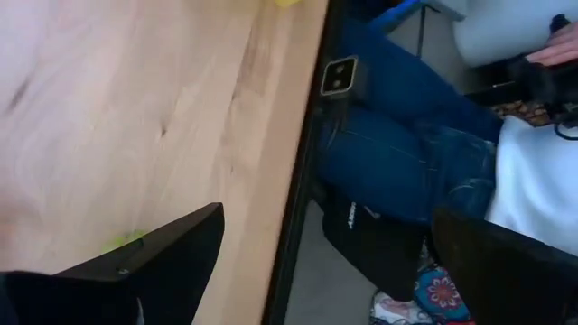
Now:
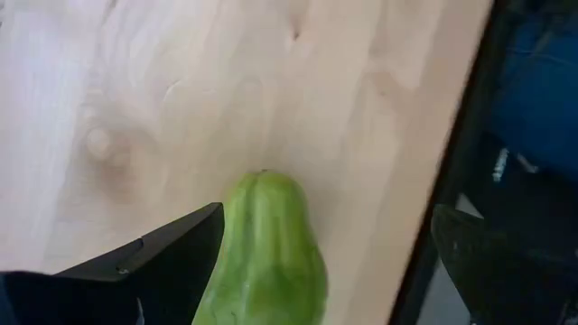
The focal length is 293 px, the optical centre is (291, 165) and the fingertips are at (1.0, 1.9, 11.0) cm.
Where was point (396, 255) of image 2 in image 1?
[255, 292]
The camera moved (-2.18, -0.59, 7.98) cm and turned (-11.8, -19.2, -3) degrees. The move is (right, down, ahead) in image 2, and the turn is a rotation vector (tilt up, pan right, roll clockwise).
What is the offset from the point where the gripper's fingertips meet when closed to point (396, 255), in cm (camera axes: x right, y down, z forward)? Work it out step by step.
Same point in image 1: (255, 292)
Lens distortion: small
Without the rotation = (255, 292) rotated by (11.8, 19.2, 3) degrees = (349, 227)
Disparity in x = 349 - 396 = -47 px
Pixels from centre = 349 - 291 = 58 px
Depth = (focal length · move right - pixels from centre · move ahead) / disparity = (293 · (-2.18) - 58 · 7.98) / (-47) = (-638.74 - 462.84) / (-47) = -1101.58 / (-47) = 23.4 cm
Right of the camera = (x - centre x) · depth / focal length = (396 - 291) · 23.4 / 293 = 8.4 cm
Down from the camera = (y - centre y) · depth / focal length = (255 - 165) · 23.4 / 293 = 7.2 cm
Offset = (right, down, depth) - fingertips = (8.4, 7.2, 23.4) - (1.0, 1.9, 11.0) = (7.4, 5.3, 12.4) cm
Between the fingers? no
